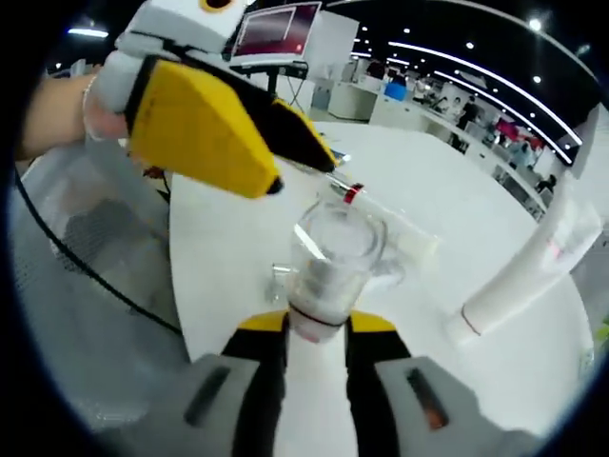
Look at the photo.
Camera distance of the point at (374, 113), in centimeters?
265 centimeters
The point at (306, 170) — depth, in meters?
0.33 meters
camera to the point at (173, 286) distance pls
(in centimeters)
15 centimeters
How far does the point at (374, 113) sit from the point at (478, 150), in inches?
66 inches
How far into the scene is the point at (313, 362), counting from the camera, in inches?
5 inches
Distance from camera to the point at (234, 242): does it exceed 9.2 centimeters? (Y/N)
Y
